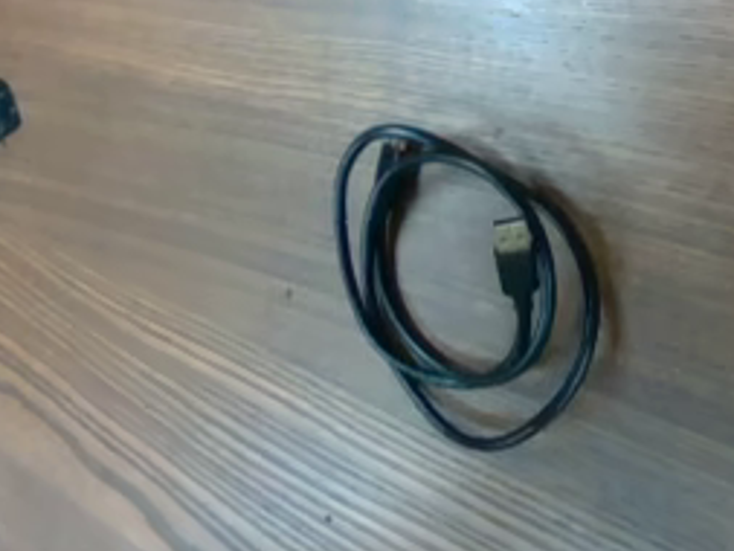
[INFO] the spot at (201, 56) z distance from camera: 49.8 cm.
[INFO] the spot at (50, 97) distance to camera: 60.1 cm.
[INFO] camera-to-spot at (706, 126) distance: 32.0 cm.
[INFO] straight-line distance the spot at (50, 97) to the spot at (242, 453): 26.4 cm.
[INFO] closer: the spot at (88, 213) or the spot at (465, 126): The spot at (465, 126).
